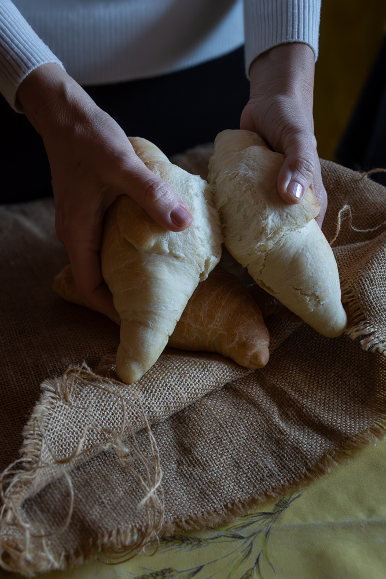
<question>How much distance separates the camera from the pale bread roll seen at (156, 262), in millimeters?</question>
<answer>405 millimeters</answer>
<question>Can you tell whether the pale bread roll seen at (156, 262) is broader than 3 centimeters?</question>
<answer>yes</answer>
